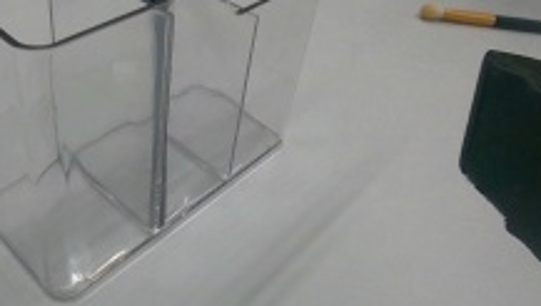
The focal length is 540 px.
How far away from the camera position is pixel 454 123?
0.291m

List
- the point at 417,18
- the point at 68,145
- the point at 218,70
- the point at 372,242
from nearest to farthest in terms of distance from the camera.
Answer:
the point at 68,145
the point at 218,70
the point at 372,242
the point at 417,18

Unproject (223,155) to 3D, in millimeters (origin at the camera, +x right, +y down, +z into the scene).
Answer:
(-19, 1, 211)

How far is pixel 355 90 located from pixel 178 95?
0.505ft

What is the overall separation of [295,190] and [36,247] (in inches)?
4.39

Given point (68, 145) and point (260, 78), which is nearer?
point (68, 145)

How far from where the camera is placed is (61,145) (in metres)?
0.134

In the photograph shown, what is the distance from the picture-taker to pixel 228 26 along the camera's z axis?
0.539ft

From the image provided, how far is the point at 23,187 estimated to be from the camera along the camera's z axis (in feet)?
0.475

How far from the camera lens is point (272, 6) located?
179mm

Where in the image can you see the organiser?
[36, 33]

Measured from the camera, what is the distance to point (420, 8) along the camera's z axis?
1.269 feet

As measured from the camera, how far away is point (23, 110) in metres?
0.120

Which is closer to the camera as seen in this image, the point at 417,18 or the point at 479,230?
the point at 479,230

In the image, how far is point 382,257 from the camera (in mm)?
218

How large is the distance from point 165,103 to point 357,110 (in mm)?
147

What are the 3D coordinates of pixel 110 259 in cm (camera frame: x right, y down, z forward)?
(-5.5, 3.7, 18.5)

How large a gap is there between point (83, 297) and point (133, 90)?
8.0cm
